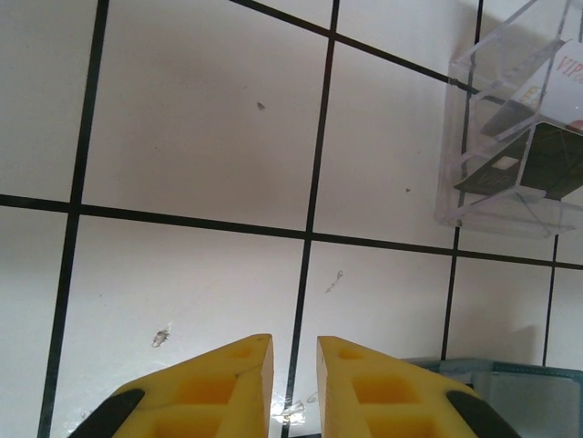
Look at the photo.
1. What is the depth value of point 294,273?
17.3 cm
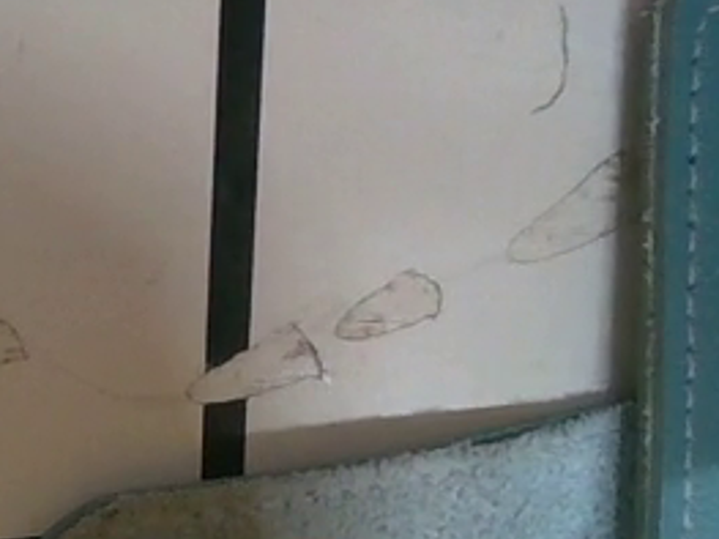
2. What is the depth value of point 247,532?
9.5 cm
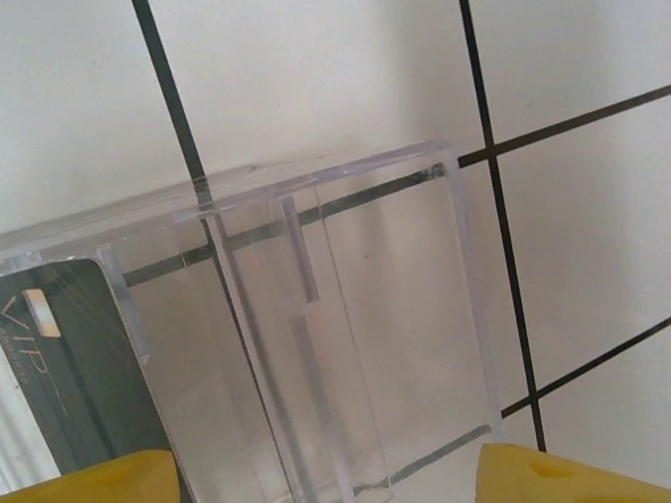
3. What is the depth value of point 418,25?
16.9 cm
